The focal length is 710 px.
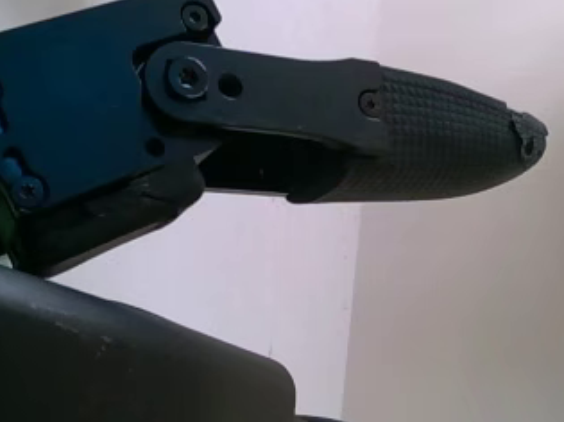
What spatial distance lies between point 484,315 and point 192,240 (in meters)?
0.492

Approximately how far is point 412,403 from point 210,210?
44.8 cm

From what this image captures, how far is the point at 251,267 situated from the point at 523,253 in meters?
0.440

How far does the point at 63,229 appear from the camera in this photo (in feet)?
0.275

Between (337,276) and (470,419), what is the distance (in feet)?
0.757

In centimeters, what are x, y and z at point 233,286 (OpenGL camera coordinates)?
(-3.1, -4.7, -43.8)

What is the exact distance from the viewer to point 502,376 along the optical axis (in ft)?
2.491

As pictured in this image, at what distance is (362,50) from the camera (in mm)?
756

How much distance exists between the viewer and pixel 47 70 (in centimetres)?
8.4

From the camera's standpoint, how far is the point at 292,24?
21.47 inches

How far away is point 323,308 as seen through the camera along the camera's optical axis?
0.616 meters

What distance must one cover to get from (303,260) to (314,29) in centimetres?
19.5

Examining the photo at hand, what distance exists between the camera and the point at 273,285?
50.2 cm

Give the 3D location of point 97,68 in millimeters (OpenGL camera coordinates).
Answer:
(-23, 18, -87)

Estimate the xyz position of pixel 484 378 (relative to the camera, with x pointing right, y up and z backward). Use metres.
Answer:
(0.212, -0.176, -0.761)

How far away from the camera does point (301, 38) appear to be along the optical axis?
0.565 m

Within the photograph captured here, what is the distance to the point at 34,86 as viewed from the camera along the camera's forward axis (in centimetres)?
8.3

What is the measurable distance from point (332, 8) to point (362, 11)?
11.9cm
